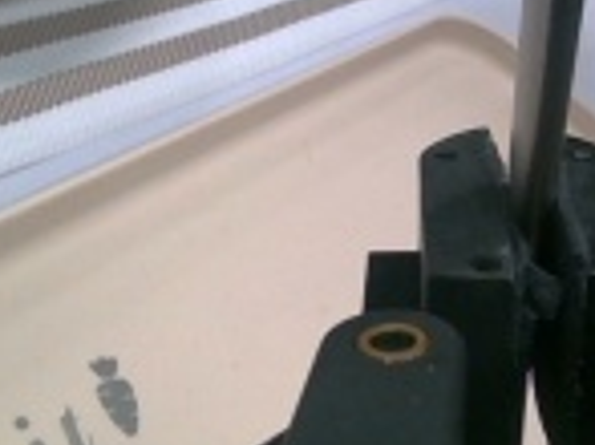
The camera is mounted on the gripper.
> What is the depth value of the spot at pixel <236, 70>?
12.3 inches
> how far between the spot at pixel <139, 438> and the spot at pixel <273, 216>
3.4 inches
> Depth order question: does the spot at pixel <418, 127> come after the spot at pixel <273, 216> going away from the camera?
Yes
> What depth does the camera see the spot at pixel <135, 204> at?
9.7 inches
> Please identify which of the spot at pixel <139, 438> and the spot at pixel <257, 70> is nearest the camera.
The spot at pixel <139, 438>
> Depth to the spot at pixel <10, 418>, please.
7.7 inches
